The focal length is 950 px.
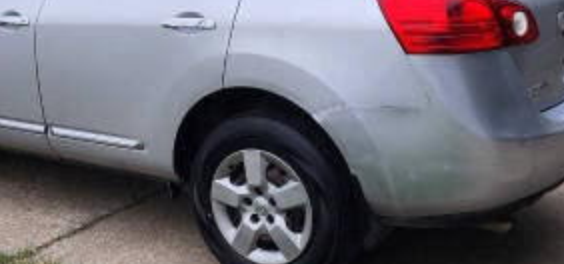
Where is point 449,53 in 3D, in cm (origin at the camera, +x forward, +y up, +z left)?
(310, 26, -53)

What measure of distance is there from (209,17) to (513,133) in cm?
114

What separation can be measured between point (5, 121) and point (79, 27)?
27.7 inches

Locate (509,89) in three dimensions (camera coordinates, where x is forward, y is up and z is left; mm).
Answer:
(3205, 144, -747)

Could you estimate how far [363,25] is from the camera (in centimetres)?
316

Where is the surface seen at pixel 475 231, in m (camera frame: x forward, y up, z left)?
(4.24, -0.43, -0.83)

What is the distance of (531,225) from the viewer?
4.34 m

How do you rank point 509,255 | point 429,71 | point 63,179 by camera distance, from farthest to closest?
point 63,179 > point 509,255 > point 429,71

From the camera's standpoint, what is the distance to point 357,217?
342 centimetres

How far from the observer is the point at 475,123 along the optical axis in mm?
3124

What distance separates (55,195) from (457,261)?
6.43 ft

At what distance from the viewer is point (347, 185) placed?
11.0ft

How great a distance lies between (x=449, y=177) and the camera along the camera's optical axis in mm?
3164

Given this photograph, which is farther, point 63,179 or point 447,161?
point 63,179

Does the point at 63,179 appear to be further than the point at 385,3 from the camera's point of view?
Yes

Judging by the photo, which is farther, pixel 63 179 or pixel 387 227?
pixel 63 179

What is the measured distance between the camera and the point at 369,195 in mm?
3282

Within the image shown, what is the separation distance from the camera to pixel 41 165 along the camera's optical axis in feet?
16.7

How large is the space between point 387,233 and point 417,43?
0.80 meters

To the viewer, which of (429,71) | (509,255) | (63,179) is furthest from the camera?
(63,179)

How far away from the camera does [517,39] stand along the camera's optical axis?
325cm

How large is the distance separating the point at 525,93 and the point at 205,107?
3.81ft

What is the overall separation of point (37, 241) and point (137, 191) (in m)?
0.72
